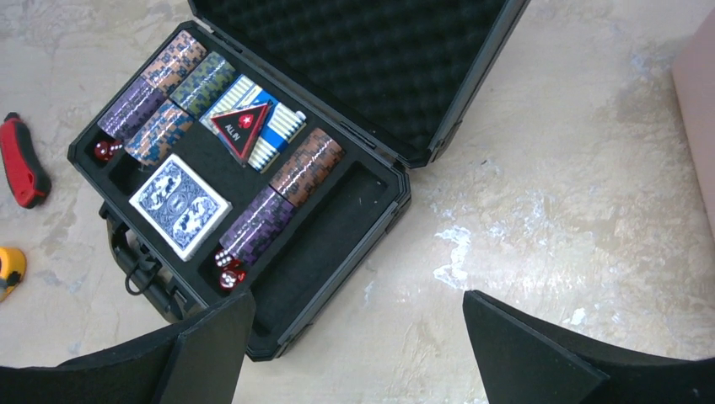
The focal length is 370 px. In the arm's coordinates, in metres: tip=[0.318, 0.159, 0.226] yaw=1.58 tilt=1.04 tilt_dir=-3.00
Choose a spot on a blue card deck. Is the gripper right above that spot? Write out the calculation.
Blue card deck: at (177, 201)
Spot straight below the gripper: (409, 307)
Offset right in the picture ≈ -0.212 m
Offset up in the picture ≈ 0.100 m
Picture right, in the arm's axes = (cos(yaw), sin(yaw)) = (cos(1.58), sin(1.58)) = (-0.009, 1.000)
Picture up, in the arm's axes = (-sin(yaw), cos(yaw)) = (-1.000, -0.009)
Move = offset right × picture right + offset up × picture up = -0.212 × (-0.009, 1.000) + 0.100 × (-1.000, -0.009) = (-0.098, -0.213) m
Target = tip + move = (0.318, 0.159) + (-0.098, -0.213) = (0.220, -0.054) m
Length of the move = √((-0.098)² + (-0.213)²) = 0.234 m
Lined up (within 0.02 m)? 0.234 ≥ 0.02, so no
